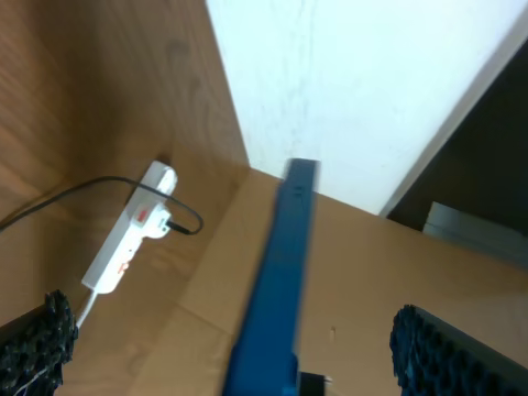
The distance separating the white adapter at <141, 221> from the fingertips is 0.416 metres.
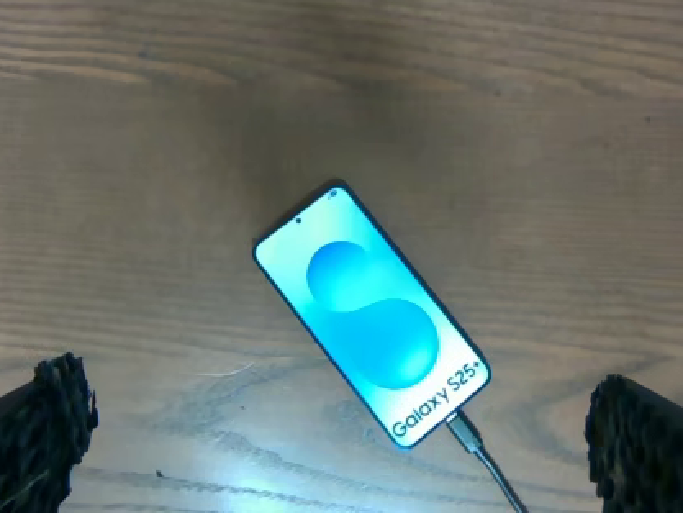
The distance separating the phone at <407, 358> from the fingertips is 0.243 metres.
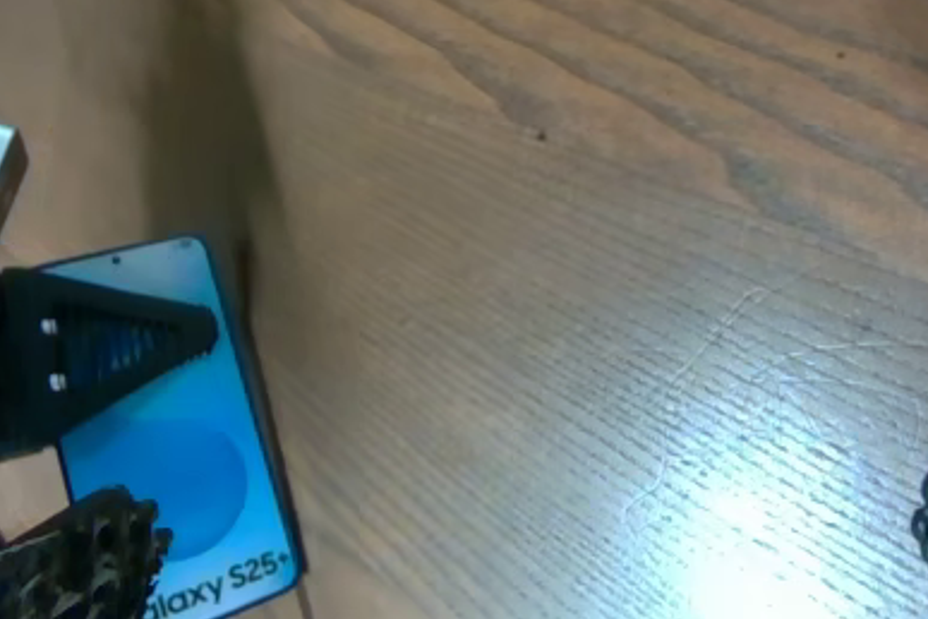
The distance separating the phone at <181, 445> from the fingertips is 0.258 metres.
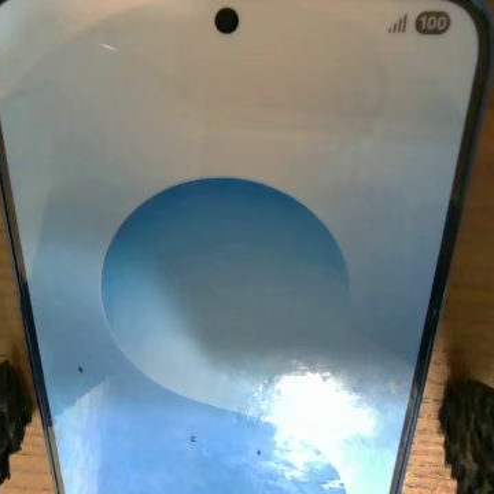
The distance separating the phone at <235, 136> from the fingertips is 0.058 metres.
